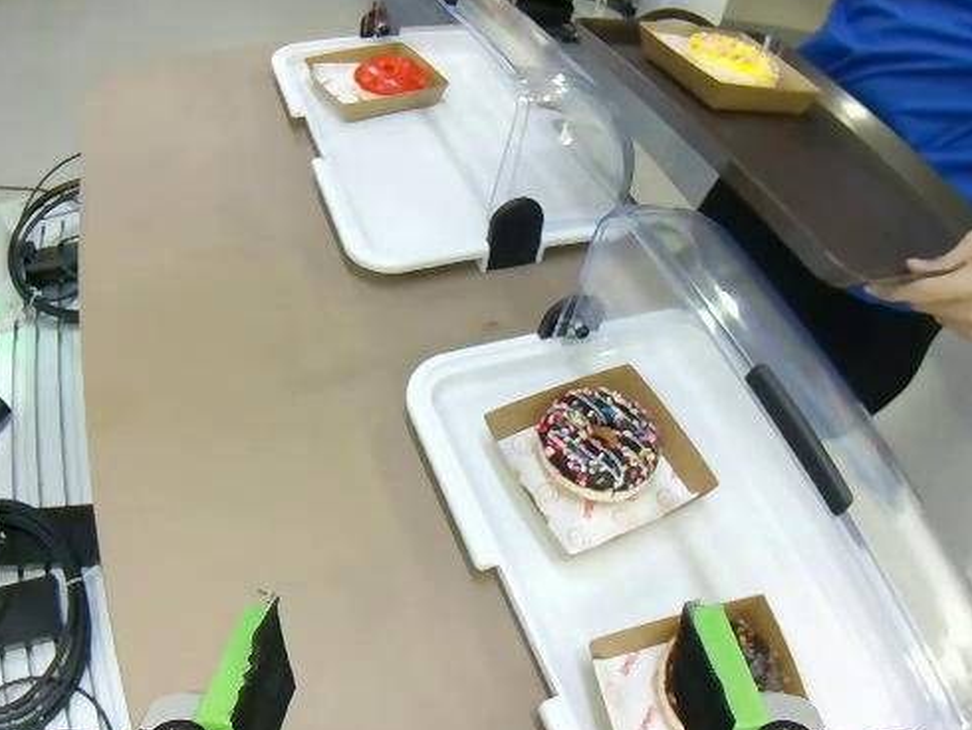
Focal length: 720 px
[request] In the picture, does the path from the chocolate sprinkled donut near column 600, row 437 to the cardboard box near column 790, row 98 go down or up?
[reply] Up.
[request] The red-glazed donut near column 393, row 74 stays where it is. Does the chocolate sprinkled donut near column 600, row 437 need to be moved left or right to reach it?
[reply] Left.
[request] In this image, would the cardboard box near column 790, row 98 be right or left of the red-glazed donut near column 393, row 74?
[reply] Right.
